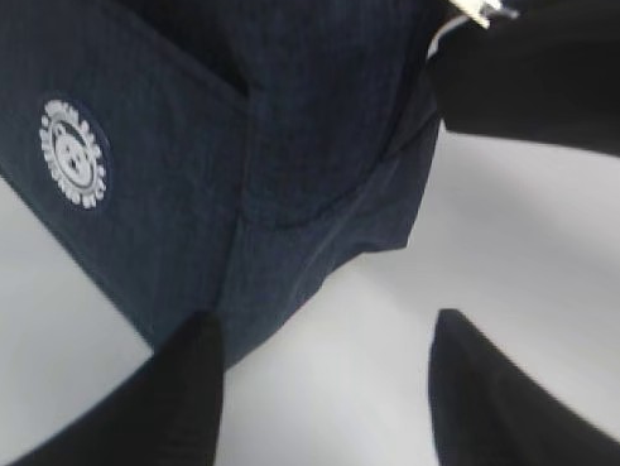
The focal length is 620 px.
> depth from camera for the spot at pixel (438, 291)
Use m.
about 0.295 meters
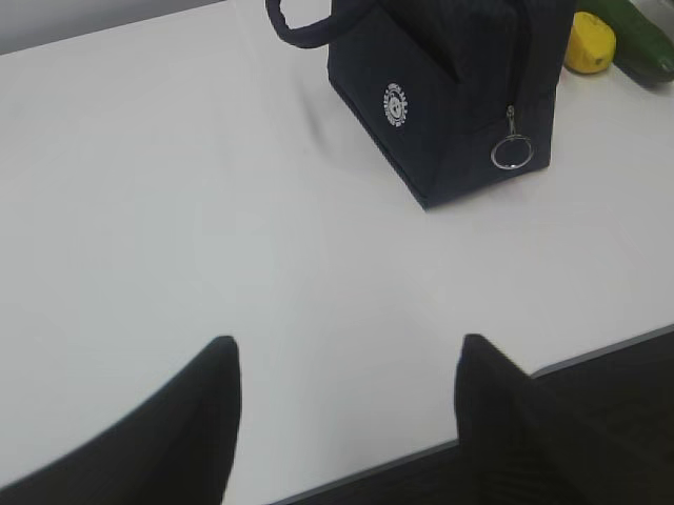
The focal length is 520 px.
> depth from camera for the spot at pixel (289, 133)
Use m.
about 0.485 meters
